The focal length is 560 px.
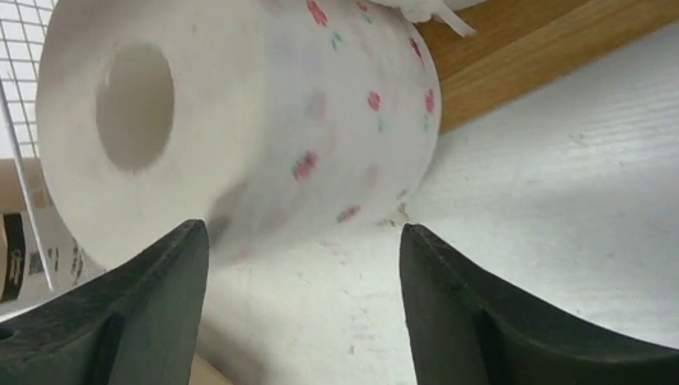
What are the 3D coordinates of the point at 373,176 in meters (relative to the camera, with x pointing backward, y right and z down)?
(-0.200, 0.012, -0.006)

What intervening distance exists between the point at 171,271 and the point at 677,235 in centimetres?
18.3

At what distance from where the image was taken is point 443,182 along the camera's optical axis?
0.823 ft

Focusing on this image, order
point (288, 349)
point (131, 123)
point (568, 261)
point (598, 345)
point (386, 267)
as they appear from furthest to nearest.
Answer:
point (288, 349), point (386, 267), point (568, 261), point (131, 123), point (598, 345)

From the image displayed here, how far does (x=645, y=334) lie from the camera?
215 millimetres

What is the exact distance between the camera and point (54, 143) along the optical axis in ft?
0.62

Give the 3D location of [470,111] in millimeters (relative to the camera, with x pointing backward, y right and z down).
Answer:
(-228, 53, -33)

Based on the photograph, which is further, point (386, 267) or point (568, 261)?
point (386, 267)

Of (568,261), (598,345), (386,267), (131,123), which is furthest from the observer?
(386,267)

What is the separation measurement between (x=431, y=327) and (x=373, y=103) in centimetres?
9.3

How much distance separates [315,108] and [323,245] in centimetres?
13.8

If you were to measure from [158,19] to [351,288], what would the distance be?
0.554ft

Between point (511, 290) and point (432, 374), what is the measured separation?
2.5 cm

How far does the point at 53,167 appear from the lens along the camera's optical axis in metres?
0.19

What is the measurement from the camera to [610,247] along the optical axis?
21.8 cm

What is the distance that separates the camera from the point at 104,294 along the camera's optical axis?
0.302 ft

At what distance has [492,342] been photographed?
7.8cm

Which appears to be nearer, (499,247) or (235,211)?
(235,211)

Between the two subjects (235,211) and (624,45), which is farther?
(624,45)

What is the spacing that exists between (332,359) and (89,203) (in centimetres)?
16.0

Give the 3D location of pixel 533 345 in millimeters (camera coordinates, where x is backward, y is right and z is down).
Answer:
(-70, 24, 19)

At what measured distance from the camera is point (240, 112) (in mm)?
146

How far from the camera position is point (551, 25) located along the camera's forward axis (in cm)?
20.8
